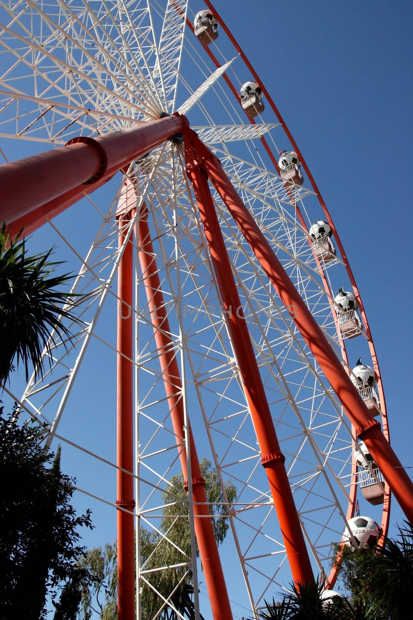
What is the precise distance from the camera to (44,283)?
6320mm

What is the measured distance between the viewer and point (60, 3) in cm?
1013

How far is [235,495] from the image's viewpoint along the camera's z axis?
69.8 feet

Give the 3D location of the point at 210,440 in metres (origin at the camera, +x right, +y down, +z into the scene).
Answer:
(0.10, 3.34, 14.20)

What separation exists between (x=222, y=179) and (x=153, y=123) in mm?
3328

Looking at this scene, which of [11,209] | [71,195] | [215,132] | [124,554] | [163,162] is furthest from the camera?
[215,132]

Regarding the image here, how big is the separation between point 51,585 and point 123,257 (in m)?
10.6

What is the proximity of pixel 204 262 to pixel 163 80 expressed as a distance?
5740mm

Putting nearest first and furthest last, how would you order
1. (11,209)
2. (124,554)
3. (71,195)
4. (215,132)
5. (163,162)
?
(11,209), (71,195), (124,554), (163,162), (215,132)

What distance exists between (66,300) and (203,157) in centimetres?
1051

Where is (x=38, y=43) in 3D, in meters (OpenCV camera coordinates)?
(-3.28, -5.20, 10.77)

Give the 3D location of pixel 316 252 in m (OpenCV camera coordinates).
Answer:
(4.50, -2.33, 22.48)

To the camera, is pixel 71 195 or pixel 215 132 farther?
pixel 215 132

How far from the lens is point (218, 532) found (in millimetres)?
19266

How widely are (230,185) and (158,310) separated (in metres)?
4.19

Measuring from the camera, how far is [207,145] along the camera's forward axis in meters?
19.0

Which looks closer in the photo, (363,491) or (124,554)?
(124,554)

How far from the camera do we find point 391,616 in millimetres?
8078

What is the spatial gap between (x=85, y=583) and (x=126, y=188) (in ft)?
38.2

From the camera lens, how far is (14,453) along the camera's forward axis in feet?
19.1

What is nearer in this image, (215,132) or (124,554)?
(124,554)

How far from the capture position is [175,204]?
15.8 m

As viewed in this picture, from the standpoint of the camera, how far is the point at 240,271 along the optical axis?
18.5 m
